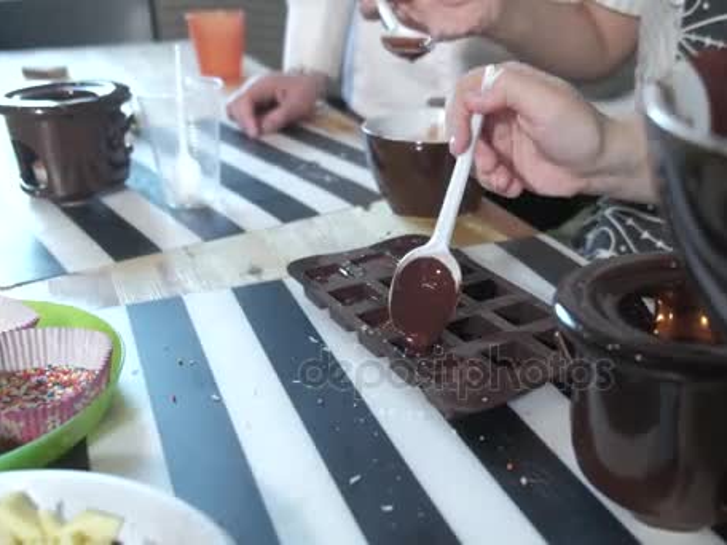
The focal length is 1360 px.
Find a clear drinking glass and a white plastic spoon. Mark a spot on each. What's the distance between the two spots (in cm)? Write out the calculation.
Clear drinking glass: pixel (196, 145), depth ≈ 96.7 cm
White plastic spoon: pixel (434, 260), depth ≈ 74.8 cm
Difference across the image ≈ 19.1 cm
Depth difference = 96.7 − 74.8 = 21.9 cm
Distance = √(difference across the image² + depth difference²) = √(19.1² + 21.9²) = 29.1 cm
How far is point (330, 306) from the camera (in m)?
0.745
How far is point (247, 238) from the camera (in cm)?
88.2
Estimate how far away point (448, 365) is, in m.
0.681
